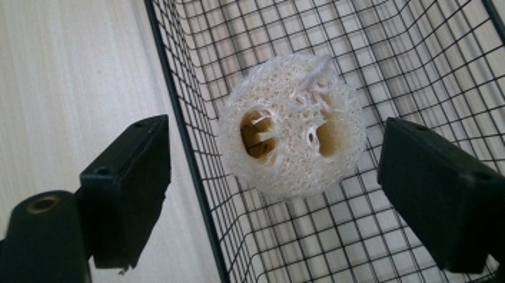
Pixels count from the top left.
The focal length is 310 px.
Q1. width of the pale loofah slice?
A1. 6.1 centimeters

